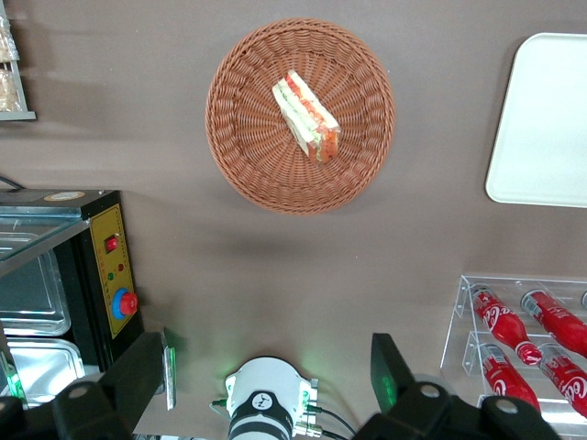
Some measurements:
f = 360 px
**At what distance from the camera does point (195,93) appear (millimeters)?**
about 594 mm

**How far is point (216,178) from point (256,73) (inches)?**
about 7.5 in

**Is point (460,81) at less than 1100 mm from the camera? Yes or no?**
yes

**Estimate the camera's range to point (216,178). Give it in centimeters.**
about 64.1 cm

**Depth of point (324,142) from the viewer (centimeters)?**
about 48.9 cm

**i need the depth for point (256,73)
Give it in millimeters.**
about 570 mm

